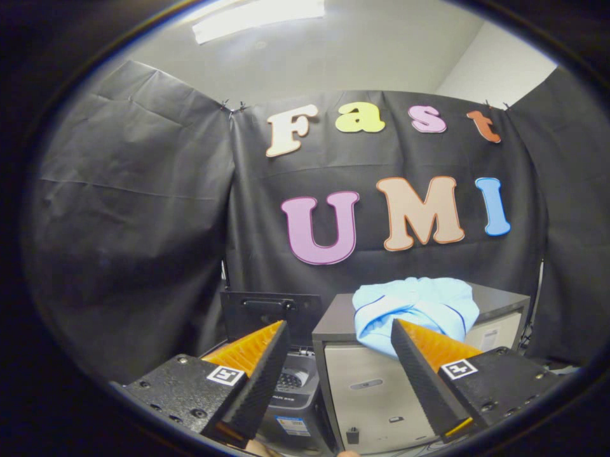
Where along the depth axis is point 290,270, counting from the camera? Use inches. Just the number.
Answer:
31.1
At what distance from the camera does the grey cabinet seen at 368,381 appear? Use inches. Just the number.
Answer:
7.6
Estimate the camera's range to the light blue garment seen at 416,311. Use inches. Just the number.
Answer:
8.1
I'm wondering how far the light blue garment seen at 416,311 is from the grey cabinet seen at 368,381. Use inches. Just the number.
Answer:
5.1
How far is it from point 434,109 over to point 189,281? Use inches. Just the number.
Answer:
55.4
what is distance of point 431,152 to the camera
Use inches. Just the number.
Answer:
27.9
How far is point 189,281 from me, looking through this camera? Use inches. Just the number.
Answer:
25.8
